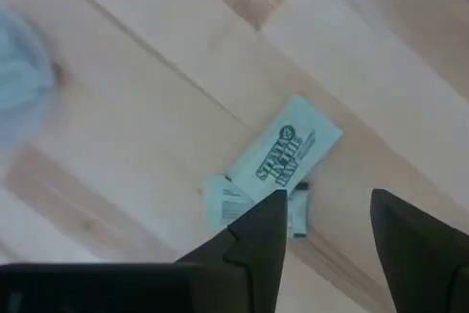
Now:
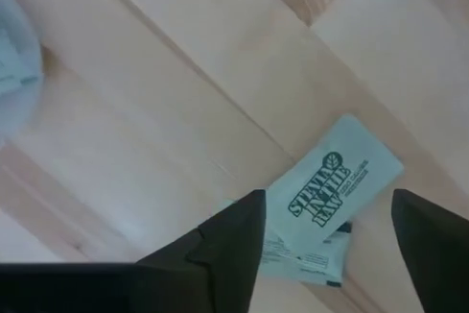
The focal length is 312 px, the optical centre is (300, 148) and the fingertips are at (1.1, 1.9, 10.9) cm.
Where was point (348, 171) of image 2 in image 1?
[300, 140]
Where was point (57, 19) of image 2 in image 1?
[64, 40]
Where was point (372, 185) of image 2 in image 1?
[320, 149]
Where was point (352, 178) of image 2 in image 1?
[304, 145]
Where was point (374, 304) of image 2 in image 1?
[335, 251]
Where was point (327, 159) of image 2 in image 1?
[283, 132]
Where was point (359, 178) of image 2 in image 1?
[309, 144]
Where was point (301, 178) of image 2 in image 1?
[264, 148]
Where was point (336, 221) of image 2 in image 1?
[294, 180]
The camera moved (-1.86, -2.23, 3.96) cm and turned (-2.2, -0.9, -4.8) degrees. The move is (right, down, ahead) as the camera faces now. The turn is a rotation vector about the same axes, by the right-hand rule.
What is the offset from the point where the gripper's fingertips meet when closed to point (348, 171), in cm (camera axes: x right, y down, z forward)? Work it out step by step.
Match in image 1: (300, 140)
Lens distortion: small
Without the rotation = (300, 140) rotated by (2.2, 0.9, 4.8) degrees = (306, 128)
Parallax in y = 128 - 171 = -43 px
Pixels from centre = 128 - 148 = -20 px
Depth = (focal length * move down - pixels from centre * move ahead) / parallax = (312 * (-2.23) - (-20) * 3.96) / (-43) = (-695.76 - (-79.2)) / (-43) = -616.56 / (-43) = 14.3 cm
Right of the camera = (x - centre x) * depth / focal length = (348 - 300) * 14.3 / 312 = 2.2 cm
Down from the camera = (y - centre y) * depth / focal length = (171 - 148) * 14.3 / 312 = 1.1 cm
From the fingertips = (right, down, depth) - fingertips = (2.2, 1.1, 14.3) - (1.1, 1.9, 10.9) = (1.1, -0.8, 3.4) cm
Between the fingers? no
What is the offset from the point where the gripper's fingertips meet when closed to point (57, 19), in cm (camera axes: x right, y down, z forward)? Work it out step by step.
Match in image 1: (64, 40)
Lens distortion: small
Without the rotation = (64, 40) rotated by (2.2, 0.9, 4.8) degrees = (78, 8)
Parallax in x = 78 - 57 = 21 px
Pixels from centre = 78 - 300 = -222 px
Depth = (focal length * move right - pixels from centre * move ahead) / parallax = (312 * (-1.86) - (-222) * 3.96) / 21 = (-580.32 - (-879.12)) / 21 = 298.8 / 21 = 14.2 cm
Right of the camera = (x - centre x) * depth / focal length = (57 - 300) * 14.2 / 312 = -11.1 cm
Down from the camera = (y - centre y) * depth / focal length = (19 - 148) * 14.2 / 312 = -5.9 cm
From the fingertips = (right, down, depth) - fingertips = (-11.1, -5.9, 14.2) - (1.1, 1.9, 10.9) = (-12.2, -7.8, 3.3) cm
Between the fingers? no
